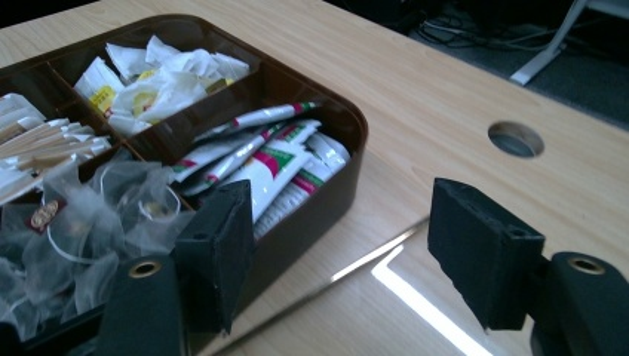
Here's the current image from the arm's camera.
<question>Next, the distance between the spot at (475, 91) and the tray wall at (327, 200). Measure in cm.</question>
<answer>24.5cm</answer>
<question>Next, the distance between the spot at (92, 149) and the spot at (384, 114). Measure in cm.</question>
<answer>24.3cm</answer>
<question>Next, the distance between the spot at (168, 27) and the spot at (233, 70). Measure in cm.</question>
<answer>8.9cm</answer>
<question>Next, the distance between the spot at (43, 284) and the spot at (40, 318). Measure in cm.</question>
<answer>1.5cm</answer>
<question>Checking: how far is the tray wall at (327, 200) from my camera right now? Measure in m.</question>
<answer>0.199m</answer>
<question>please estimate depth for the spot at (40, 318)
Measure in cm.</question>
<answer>14.4cm</answer>
